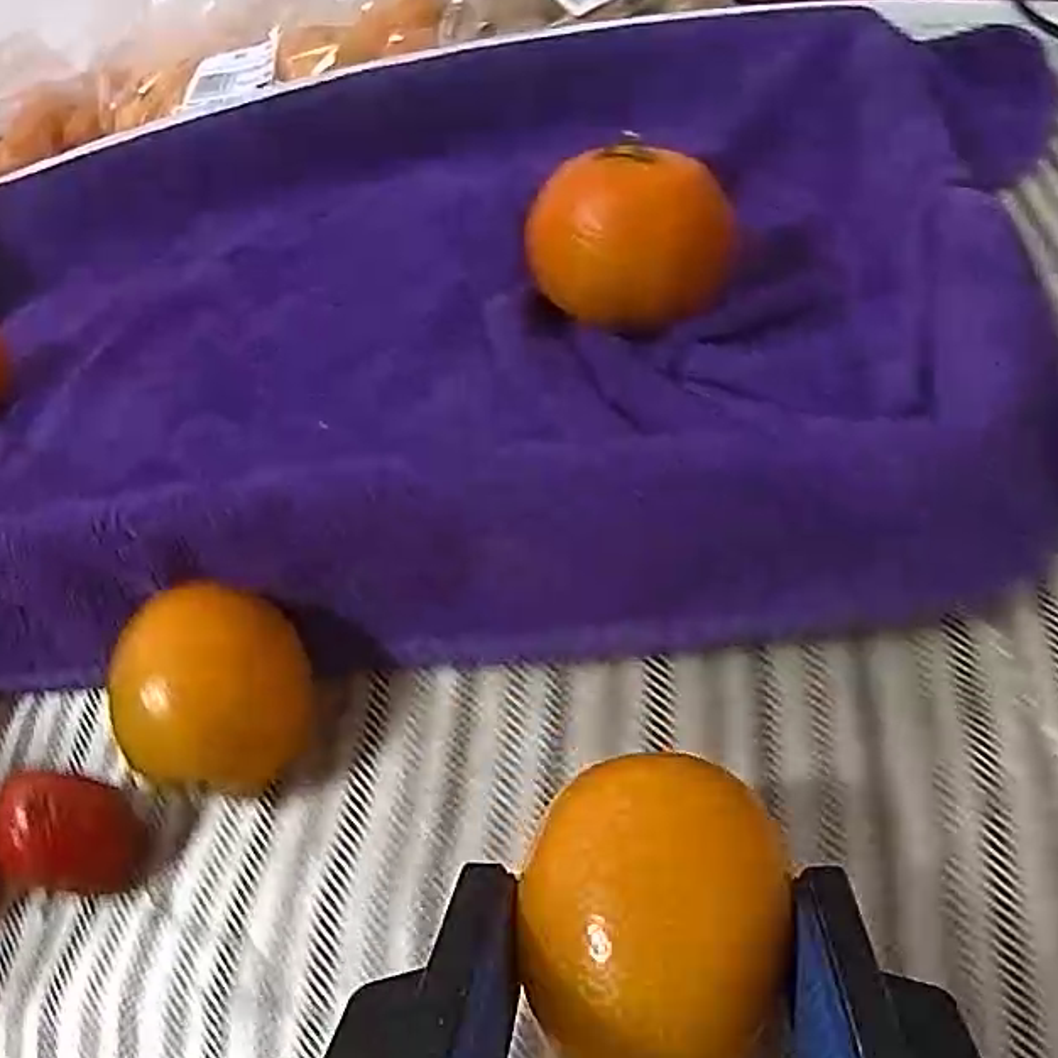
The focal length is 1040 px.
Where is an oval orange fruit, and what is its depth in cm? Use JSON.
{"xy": [654, 888], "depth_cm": 10.3}
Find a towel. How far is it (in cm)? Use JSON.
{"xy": [298, 377], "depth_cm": 23.1}
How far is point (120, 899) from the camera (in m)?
0.15
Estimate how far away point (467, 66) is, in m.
0.28
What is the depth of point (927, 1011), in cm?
8.8
